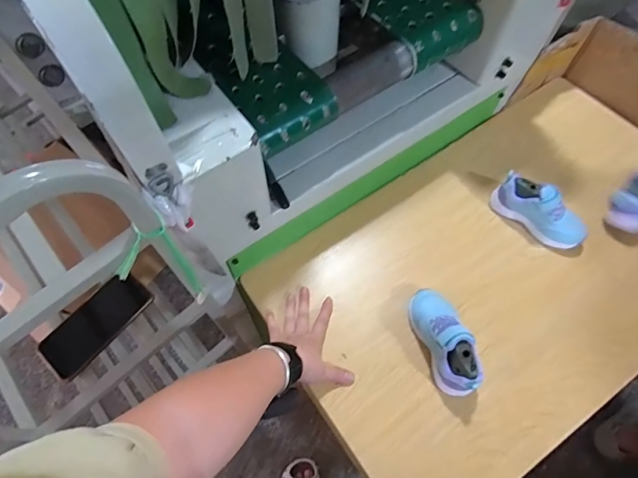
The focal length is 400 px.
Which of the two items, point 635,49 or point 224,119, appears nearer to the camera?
point 224,119

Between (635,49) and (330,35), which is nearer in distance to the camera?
(330,35)

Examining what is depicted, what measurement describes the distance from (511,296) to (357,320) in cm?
25.8

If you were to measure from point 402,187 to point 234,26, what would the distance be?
432mm

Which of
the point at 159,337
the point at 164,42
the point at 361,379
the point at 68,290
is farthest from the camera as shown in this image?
the point at 361,379

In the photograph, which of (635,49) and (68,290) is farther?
(635,49)

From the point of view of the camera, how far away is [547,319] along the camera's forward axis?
68.9cm

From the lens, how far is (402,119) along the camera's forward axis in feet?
2.313

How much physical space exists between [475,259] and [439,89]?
0.306 meters

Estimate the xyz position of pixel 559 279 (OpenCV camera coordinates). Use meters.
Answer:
(0.400, 0.068, 0.719)

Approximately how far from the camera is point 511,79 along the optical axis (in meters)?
0.789

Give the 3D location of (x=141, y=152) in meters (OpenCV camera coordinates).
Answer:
(-0.169, -0.082, 0.369)

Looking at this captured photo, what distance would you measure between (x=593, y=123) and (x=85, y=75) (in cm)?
94.6

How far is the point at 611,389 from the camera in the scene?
634 mm

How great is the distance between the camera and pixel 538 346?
0.667 meters

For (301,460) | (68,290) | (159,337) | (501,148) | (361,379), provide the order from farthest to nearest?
(301,460), (501,148), (361,379), (159,337), (68,290)

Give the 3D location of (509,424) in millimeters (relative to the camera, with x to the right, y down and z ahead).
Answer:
(271, 267, 609)

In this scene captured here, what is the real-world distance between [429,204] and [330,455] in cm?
89.0

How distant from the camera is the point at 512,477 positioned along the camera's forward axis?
1.889 feet

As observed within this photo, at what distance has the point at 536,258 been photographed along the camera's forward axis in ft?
2.399

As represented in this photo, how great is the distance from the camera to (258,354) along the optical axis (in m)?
0.505

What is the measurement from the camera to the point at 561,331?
26.75 inches

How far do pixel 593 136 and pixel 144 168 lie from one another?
0.867 m
